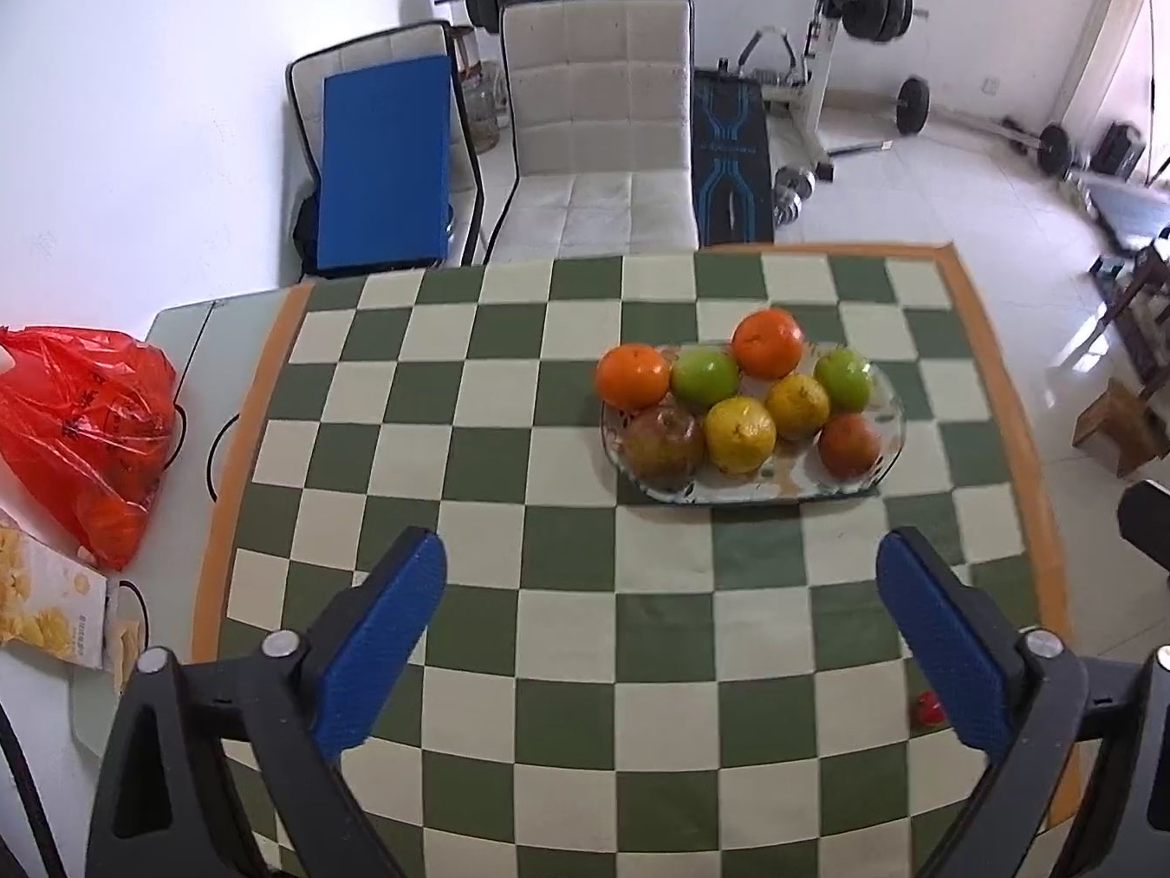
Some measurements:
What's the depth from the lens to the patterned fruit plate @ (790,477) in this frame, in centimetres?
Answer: I'd say 45 centimetres.
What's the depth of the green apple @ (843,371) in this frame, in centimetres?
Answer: I'd say 46 centimetres.
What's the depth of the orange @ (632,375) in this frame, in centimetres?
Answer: I'd say 43 centimetres.
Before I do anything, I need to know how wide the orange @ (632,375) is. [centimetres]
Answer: Just about 6 centimetres.
